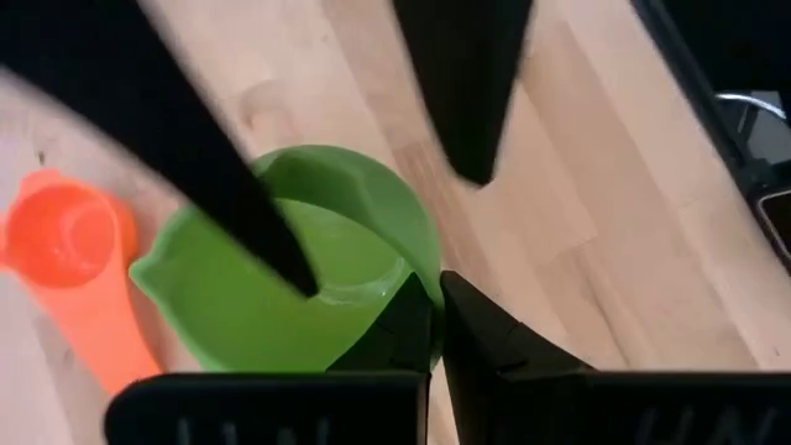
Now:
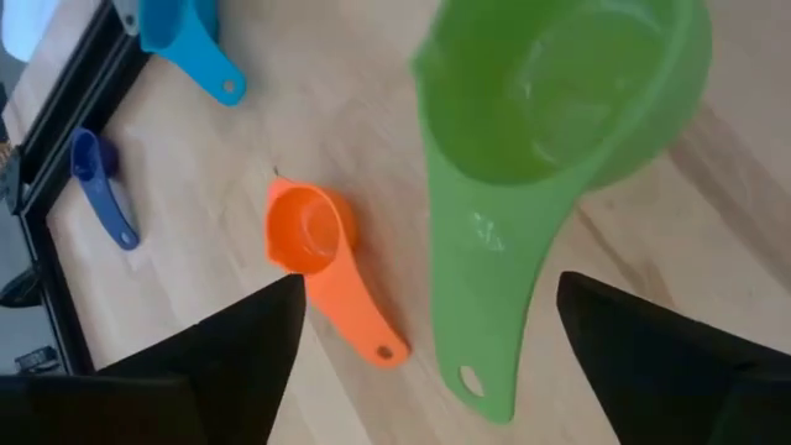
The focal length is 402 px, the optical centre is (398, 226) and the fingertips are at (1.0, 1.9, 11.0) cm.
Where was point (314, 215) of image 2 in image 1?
[84, 219]
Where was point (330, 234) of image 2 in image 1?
[101, 244]
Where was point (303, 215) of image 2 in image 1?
[67, 216]
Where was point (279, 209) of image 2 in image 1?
[34, 204]
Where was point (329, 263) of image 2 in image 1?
[89, 279]
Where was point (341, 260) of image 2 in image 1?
[109, 279]
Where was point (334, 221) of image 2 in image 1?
[110, 232]
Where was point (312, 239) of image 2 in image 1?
[73, 246]
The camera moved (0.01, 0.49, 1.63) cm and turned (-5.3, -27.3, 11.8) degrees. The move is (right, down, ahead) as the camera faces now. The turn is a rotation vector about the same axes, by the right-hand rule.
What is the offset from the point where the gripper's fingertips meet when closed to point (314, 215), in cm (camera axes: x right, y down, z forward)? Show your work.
Match in image 1: (84, 219)
Lens distortion: small
With the camera's turn undone = (84, 219) rotated by (5.3, 27.3, -11.8) degrees = (322, 221)
Parallax in x = 322 - 314 = 8 px, too small to triangulate
Estimated depth ≈ 26.8 cm
Right of the camera = (x - centre x) * depth / focal length = (314 - 398) * 26.8 / 402 = -5.6 cm
Down from the camera = (y - centre y) * depth / focal length = (215 - 226) * 26.8 / 402 = -0.7 cm
From the fingertips = (right, down, depth) - fingertips = (-5.6, -0.7, 26.8) - (1.0, 1.9, 11.0) = (-6.6, -2.6, 15.8) cm
Is that point where the fingertips would close? no
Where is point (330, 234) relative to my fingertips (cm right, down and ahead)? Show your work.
Match in image 1: (101, 244)
Lens distortion: small
With the camera's turn undone = (101, 244) rotated by (5.3, 27.3, -11.8) degrees = (337, 238)
Parallax in x = 337 - 330 = 7 px, too small to triangulate
Estimated depth ≈ 26.7 cm
Right of the camera = (x - centre x) * depth / focal length = (330 - 398) * 26.7 / 402 = -4.5 cm
Down from the camera = (y - centre y) * depth / focal length = (234 - 226) * 26.7 / 402 = 0.5 cm
From the fingertips = (right, down, depth) - fingertips = (-4.5, 0.5, 26.7) - (1.0, 1.9, 11.0) = (-5.5, -1.4, 15.7) cm
Is that point where the fingertips would close? no
